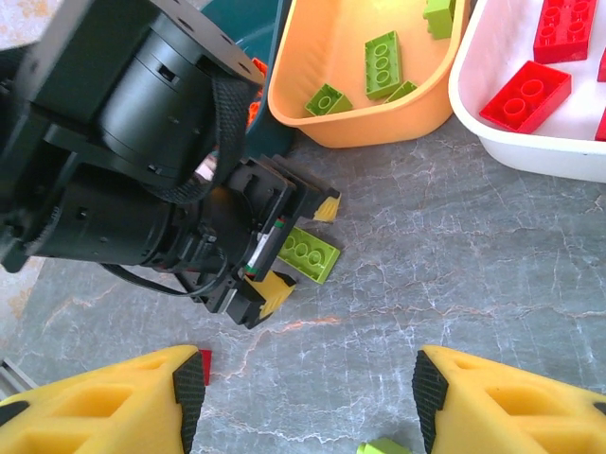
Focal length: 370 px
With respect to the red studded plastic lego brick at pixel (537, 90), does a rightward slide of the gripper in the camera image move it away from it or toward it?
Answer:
toward it
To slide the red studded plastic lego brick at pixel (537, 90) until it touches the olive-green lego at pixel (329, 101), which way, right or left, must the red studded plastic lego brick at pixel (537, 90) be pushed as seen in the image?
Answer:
left
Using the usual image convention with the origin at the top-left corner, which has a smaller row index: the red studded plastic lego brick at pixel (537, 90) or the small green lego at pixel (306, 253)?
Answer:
the red studded plastic lego brick
